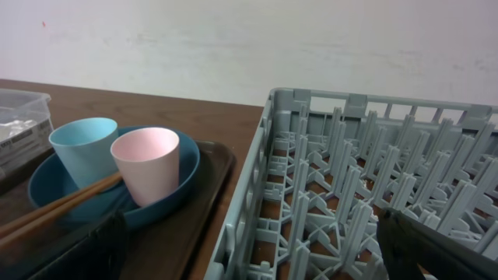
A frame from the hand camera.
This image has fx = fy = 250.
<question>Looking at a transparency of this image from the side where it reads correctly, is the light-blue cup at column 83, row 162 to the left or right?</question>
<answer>Left.</answer>
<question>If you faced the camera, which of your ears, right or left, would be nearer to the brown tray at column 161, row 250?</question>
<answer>Right.</answer>
